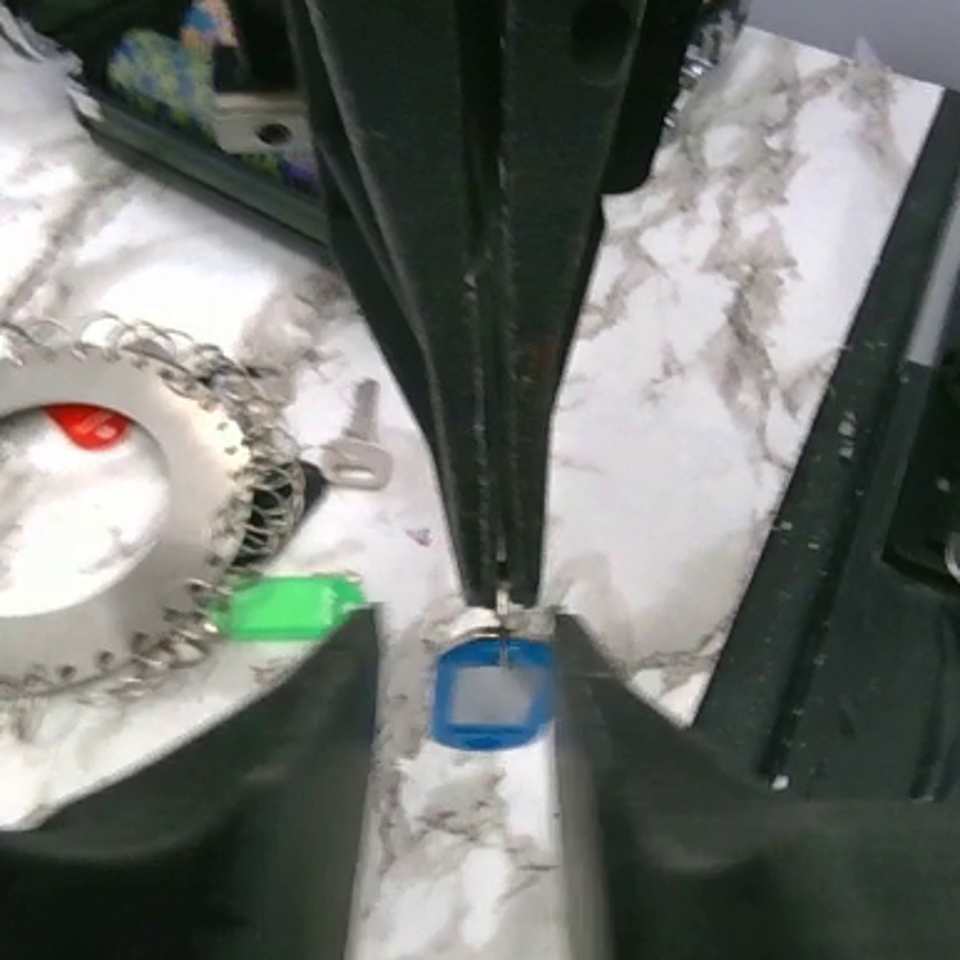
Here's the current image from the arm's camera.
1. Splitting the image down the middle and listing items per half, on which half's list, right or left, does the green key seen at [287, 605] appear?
Left.
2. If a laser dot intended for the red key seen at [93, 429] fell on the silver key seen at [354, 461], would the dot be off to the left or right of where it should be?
Right.
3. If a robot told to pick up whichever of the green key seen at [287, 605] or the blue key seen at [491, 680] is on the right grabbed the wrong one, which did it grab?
The green key.
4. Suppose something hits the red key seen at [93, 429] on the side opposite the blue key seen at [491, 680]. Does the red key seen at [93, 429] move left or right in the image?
Right.
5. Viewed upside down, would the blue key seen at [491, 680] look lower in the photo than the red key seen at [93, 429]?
No.
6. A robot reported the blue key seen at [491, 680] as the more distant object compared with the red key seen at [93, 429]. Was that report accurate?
No.
